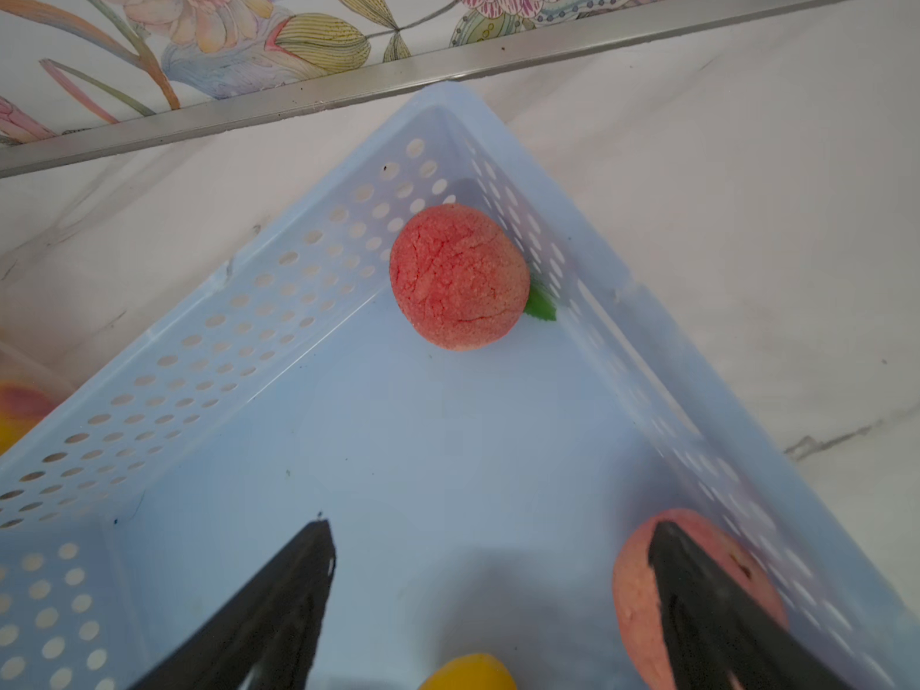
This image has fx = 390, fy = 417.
The blue perforated basket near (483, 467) lies ahead of the gripper tips, along the gripper axis, by 8.8 cm.
In the left-right direction, the blue perforated basket is displaced from the claw by 0.4 cm left.
